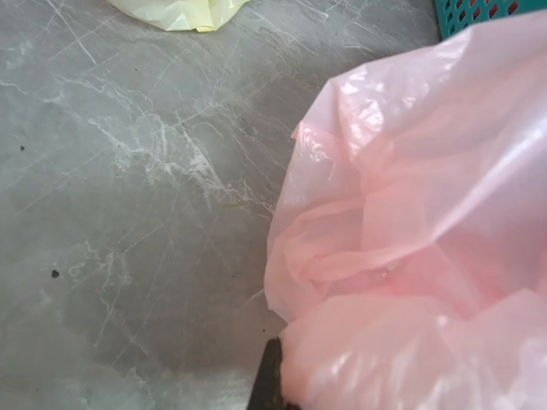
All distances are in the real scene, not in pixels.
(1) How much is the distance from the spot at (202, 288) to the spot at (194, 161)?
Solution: about 2.8 in
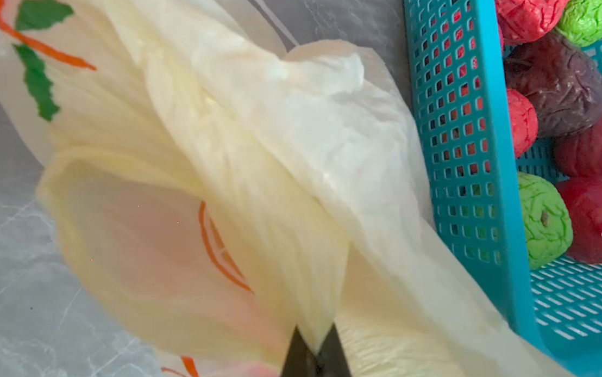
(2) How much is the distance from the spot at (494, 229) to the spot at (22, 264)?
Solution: about 9.4 in
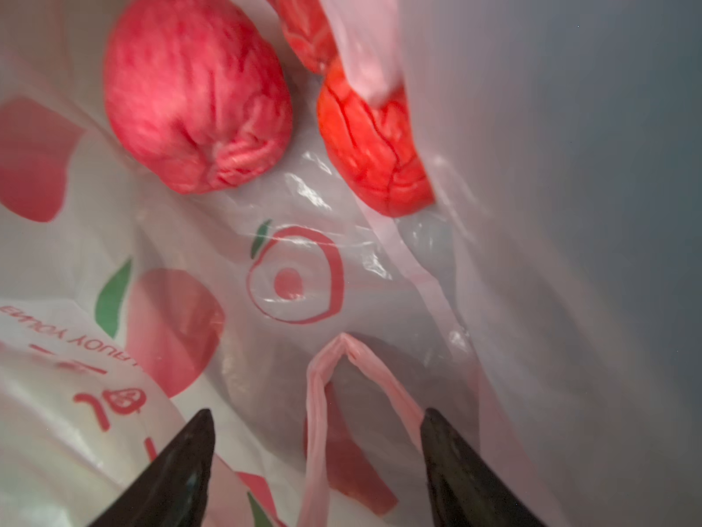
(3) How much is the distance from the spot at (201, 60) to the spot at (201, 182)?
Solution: about 1.7 in
